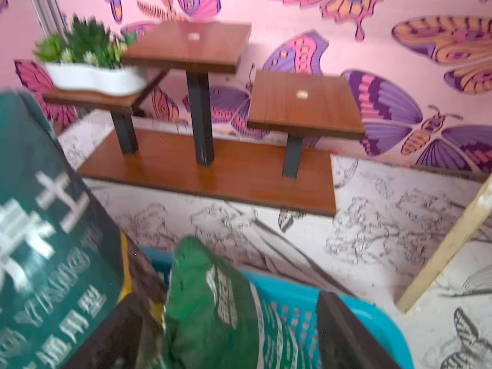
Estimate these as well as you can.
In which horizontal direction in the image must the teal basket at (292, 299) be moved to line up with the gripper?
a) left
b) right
a
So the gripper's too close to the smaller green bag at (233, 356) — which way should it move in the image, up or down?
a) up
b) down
a
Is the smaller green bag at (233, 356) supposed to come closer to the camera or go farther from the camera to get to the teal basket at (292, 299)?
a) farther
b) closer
a
